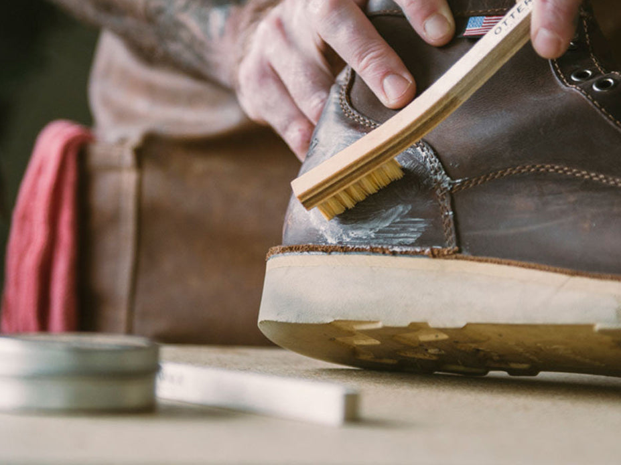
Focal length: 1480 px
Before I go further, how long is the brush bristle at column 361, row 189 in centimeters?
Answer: around 4.1 cm
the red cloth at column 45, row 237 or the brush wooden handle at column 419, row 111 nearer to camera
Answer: the brush wooden handle
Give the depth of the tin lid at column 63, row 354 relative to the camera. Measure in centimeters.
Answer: around 50.5 cm
